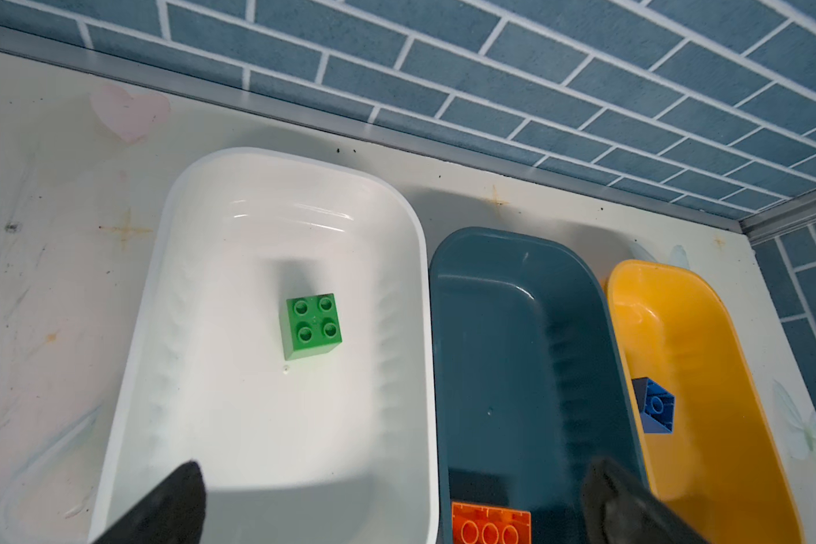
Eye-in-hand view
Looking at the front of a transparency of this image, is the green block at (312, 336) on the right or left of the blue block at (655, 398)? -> left
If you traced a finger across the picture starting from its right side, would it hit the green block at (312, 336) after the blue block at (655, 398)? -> yes
